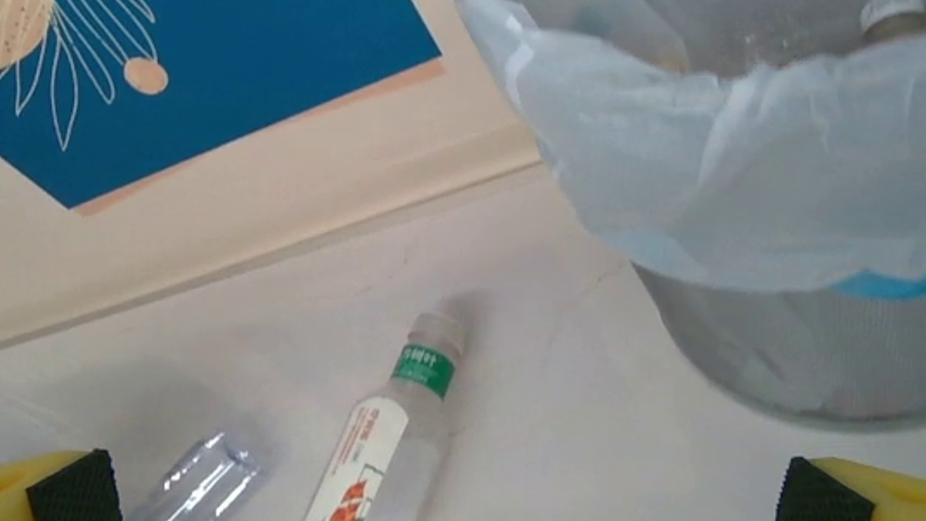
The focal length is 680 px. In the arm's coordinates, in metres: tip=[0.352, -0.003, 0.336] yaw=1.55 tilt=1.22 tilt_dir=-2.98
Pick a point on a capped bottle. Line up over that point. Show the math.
Capped bottle: pixel (892, 11)
Spot straight below the gripper: below the picture
Gap right in the picture ≈ 0.173 m
Gap up in the picture ≈ 0.300 m
Picture right, in the arm's axes = (cos(yaw), sin(yaw)) = (cos(1.55), sin(1.55)) = (0.021, 1.000)
Picture up, in the arm's axes = (-sin(yaw), cos(yaw)) = (-1.000, 0.021)
Move = gap right × picture right + gap up × picture up = 0.173 × (0.021, 1.000) + 0.300 × (-1.000, 0.021) = (-0.296, 0.179) m
Goal = tip + move = (0.352, -0.003) + (-0.296, 0.179) = (0.056, 0.176) m
Length of the move = √((-0.296)² + 0.179²) = 0.346 m
Already lined up (within 0.02 m)? 0.346 ≥ 0.02, so no
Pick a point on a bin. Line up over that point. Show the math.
Bin: pixel (788, 331)
Spot straight below the gripper: below the picture
Gap right in the picture ≈ 0.067 m
Gap up in the picture ≈ 0.127 m
Picture right, in the arm's axes = (cos(yaw), sin(yaw)) = (cos(1.55), sin(1.55)) = (0.021, 1.000)
Picture up, in the arm's axes = (-sin(yaw), cos(yaw)) = (-1.000, 0.021)
Move = gap right × picture right + gap up × picture up = 0.067 × (0.021, 1.000) + 0.127 × (-1.000, 0.021) = (-0.126, 0.070) m
Goal = tip + move = (0.352, -0.003) + (-0.126, 0.070) = (0.226, 0.067) m
Length of the move = √((-0.126)² + 0.070²) = 0.144 m
Already lined up (within 0.02 m)? 0.144 ≥ 0.02, so no
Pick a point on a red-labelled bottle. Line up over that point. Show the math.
Red-labelled bottle: pixel (372, 495)
Spot straight below the gripper: below the picture
Gap right in the picture ≈ -0.172 m
Gap up in the picture ≈ 0.115 m
Picture right, in the arm's axes = (cos(yaw), sin(yaw)) = (cos(1.55), sin(1.55)) = (0.021, 1.000)
Picture up, in the arm's axes = (-sin(yaw), cos(yaw)) = (-1.000, 0.021)
Move = gap right × picture right + gap up × picture up = -0.172 × (0.021, 1.000) + 0.115 × (-1.000, 0.021) = (-0.119, -0.170) m
Goal = tip + move = (0.352, -0.003) + (-0.119, -0.170) = (0.233, -0.173) m
Length of the move = √((-0.119)² + (-0.170)²) = 0.208 m
Already lined up (within 0.02 m)? 0.208 ≥ 0.02, so no
